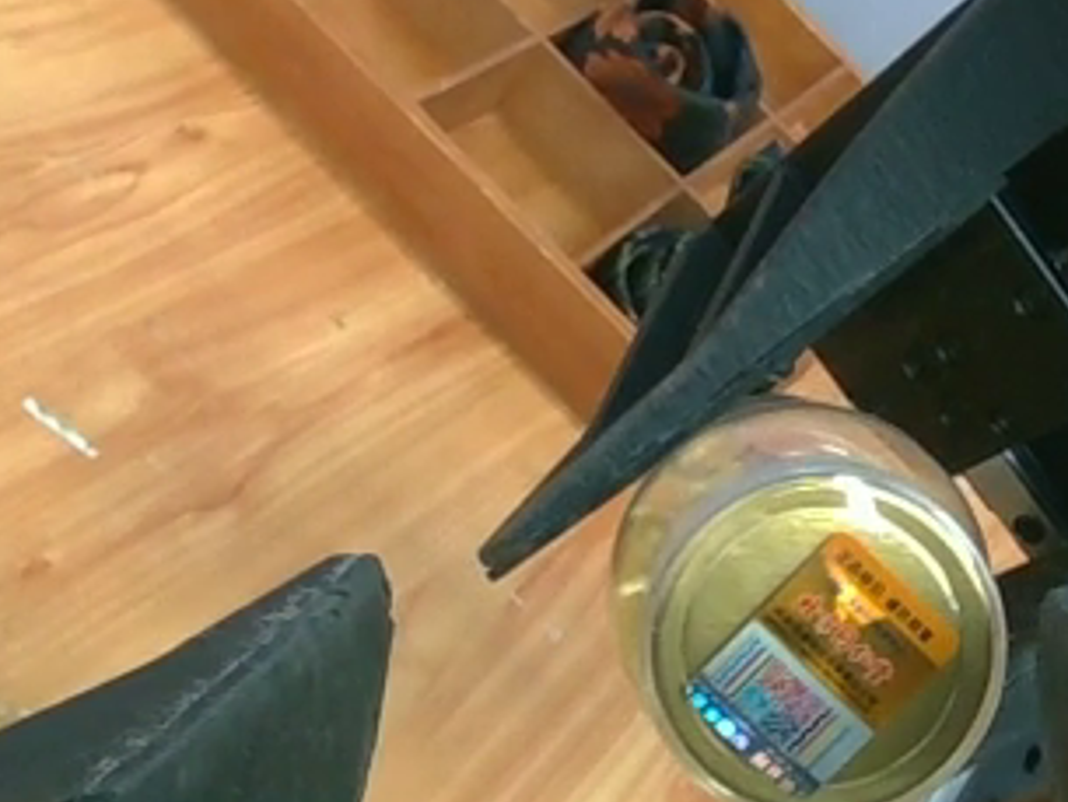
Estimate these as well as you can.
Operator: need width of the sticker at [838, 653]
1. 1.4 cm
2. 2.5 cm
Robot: 2
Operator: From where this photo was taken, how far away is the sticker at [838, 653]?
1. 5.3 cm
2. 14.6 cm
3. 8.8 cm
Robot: 2
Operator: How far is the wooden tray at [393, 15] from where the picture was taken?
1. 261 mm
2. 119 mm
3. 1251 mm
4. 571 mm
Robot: 4
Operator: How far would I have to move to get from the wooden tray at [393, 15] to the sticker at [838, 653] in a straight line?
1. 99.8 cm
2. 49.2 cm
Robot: 2
